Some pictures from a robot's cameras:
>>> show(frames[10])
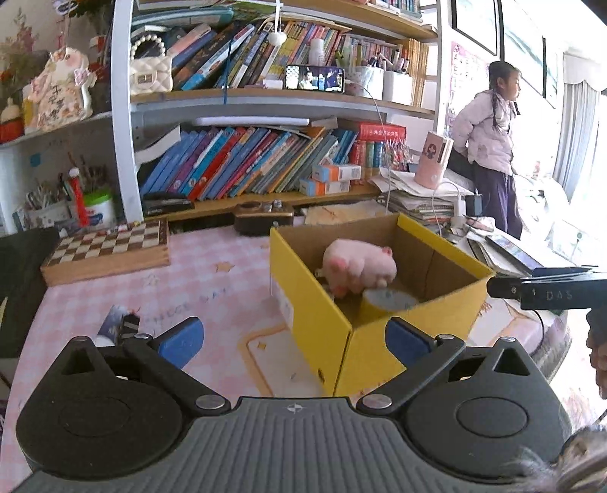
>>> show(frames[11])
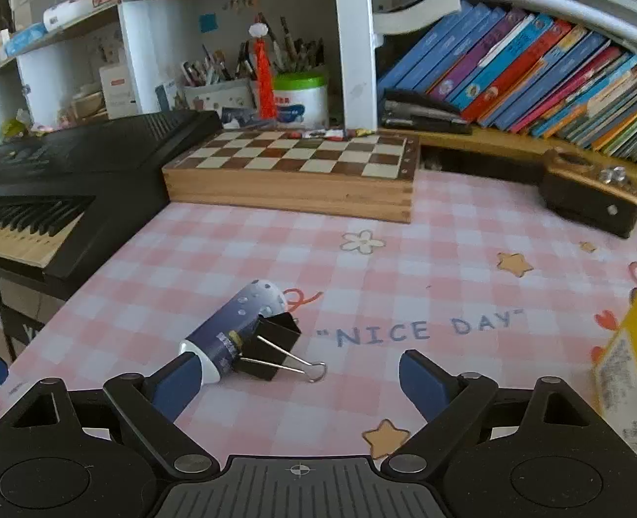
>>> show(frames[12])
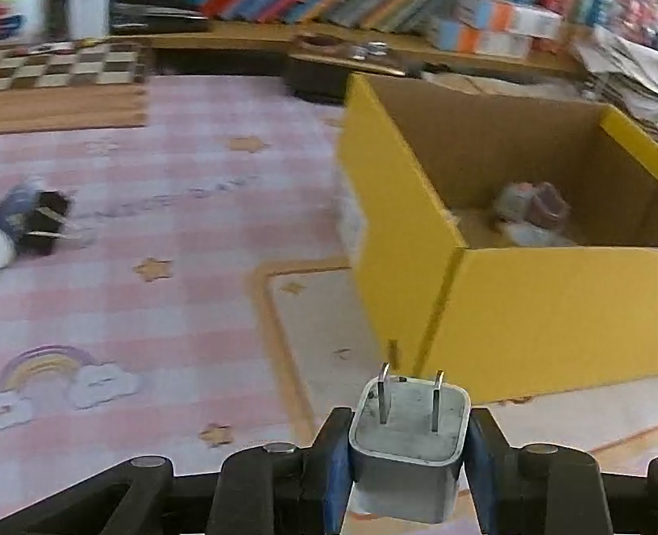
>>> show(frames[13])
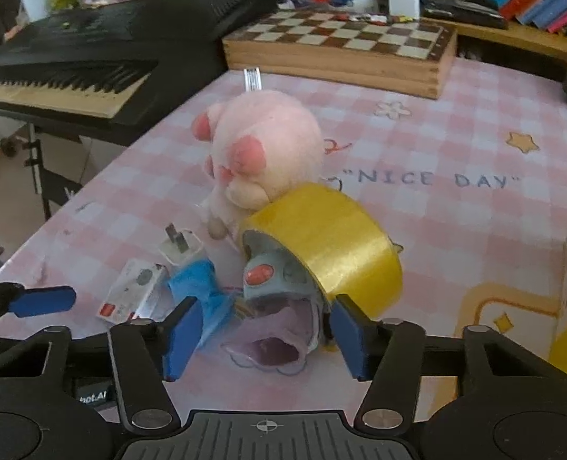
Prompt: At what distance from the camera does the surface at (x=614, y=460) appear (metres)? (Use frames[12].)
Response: 0.320 m

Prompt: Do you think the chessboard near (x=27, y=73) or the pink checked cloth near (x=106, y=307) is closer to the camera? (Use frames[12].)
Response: the pink checked cloth

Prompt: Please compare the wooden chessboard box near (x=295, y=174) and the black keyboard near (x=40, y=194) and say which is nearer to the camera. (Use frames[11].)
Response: the wooden chessboard box

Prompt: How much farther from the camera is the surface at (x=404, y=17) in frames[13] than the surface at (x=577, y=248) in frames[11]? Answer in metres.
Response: 0.155 m

